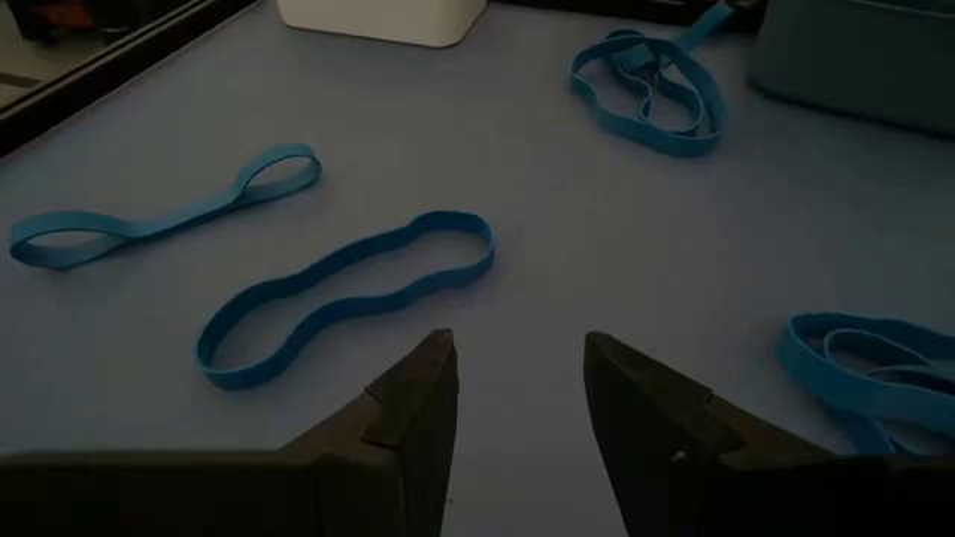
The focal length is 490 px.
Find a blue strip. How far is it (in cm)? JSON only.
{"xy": [445, 221], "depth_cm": 27.6}
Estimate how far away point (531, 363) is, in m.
0.223
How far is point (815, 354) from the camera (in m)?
0.198
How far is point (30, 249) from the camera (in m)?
0.246
